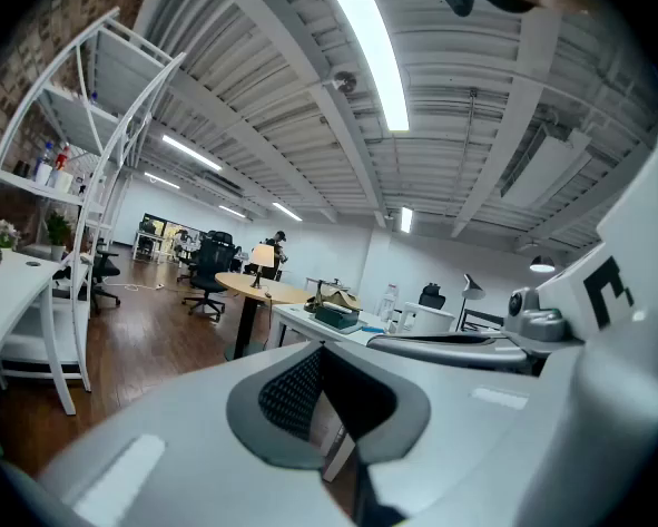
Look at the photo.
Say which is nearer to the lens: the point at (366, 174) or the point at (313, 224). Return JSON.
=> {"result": "point at (366, 174)"}
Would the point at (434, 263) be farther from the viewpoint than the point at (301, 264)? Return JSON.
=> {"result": false}
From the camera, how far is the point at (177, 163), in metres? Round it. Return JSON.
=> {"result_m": 3.1}
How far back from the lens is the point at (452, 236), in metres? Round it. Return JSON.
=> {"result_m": 3.8}
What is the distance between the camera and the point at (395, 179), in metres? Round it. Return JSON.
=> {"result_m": 2.9}
